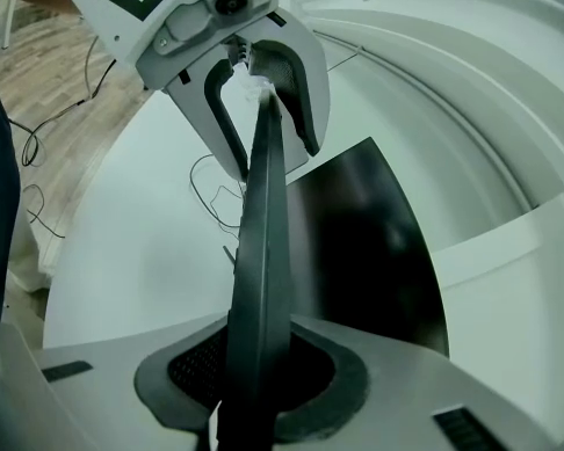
Which one's nearer, the surface at x=146, y=327 or the surface at x=146, y=108? Answer: surface at x=146, y=327
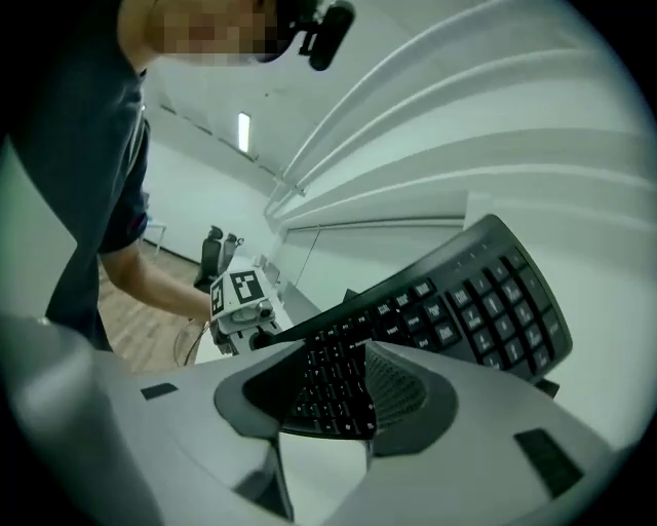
Which one's nearer, the surface at x=228, y=300 or the surface at x=393, y=372? Answer: surface at x=393, y=372
